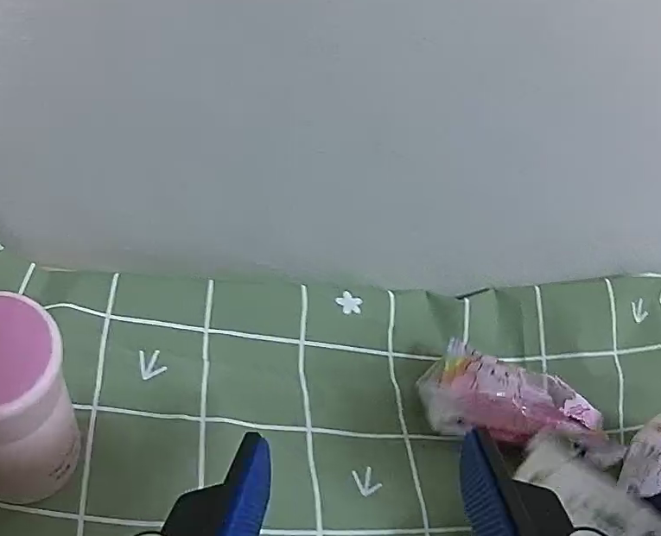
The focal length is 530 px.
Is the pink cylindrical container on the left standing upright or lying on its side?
Standing upright
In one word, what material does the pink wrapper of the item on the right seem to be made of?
Plastic
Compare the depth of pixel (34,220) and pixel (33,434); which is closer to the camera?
pixel (33,434)
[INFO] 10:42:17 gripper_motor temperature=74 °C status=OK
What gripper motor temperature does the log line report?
74 °C
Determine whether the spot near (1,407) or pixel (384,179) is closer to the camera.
the spot near (1,407)
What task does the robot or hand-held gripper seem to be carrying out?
Picking up packaged items
